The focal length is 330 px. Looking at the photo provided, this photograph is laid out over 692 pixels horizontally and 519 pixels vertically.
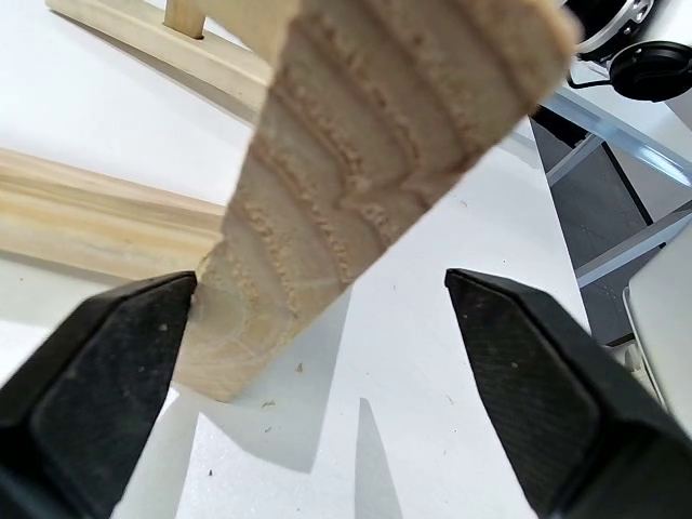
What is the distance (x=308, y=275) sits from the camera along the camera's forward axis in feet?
0.26

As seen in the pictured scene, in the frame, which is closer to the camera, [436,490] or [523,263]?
[436,490]

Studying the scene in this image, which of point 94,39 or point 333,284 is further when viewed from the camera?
point 94,39

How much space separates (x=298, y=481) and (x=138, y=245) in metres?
0.11

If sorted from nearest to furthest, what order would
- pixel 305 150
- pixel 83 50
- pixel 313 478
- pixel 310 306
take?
pixel 305 150
pixel 310 306
pixel 313 478
pixel 83 50

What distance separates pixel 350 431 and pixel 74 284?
124 mm

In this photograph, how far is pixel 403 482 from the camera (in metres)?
0.13

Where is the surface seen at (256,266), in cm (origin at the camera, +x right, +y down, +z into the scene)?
(-2.2, -0.1, 8.2)

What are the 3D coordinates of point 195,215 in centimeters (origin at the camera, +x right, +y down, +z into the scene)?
(-7.0, -2.7, 15.6)

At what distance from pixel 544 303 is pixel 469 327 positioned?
2.2 centimetres

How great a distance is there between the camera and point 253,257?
8.1cm

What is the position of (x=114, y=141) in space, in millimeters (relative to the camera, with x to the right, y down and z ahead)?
(-127, -73, 182)

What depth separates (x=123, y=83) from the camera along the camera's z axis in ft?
0.71

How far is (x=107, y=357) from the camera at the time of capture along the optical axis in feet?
0.20

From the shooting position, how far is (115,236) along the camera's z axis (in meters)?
0.13

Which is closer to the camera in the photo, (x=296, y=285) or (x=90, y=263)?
(x=296, y=285)

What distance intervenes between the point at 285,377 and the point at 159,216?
9.1 cm

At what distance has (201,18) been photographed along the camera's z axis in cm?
23.3

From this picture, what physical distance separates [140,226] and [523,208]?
310 millimetres

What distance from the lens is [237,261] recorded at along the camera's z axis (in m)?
0.08

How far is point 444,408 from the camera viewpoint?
6.14 inches

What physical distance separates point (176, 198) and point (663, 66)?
0.40 metres

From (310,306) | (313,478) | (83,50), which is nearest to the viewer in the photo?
(310,306)
